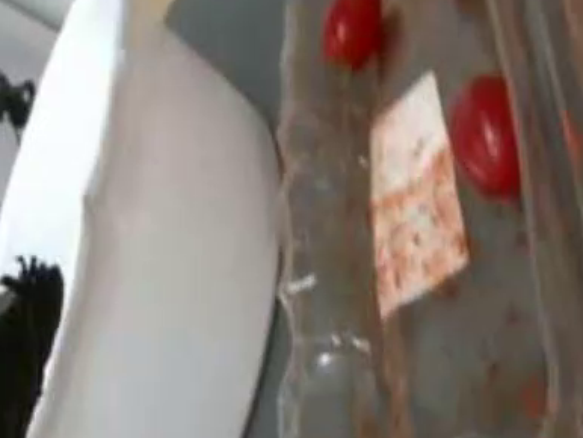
the surface at (82, 411) z-depth: 0.256 m
straight-line distance the surface at (330, 11) to the surface at (82, 411): 0.148 m
the surface at (444, 257) vs the surface at (330, 11) closest: the surface at (444, 257)
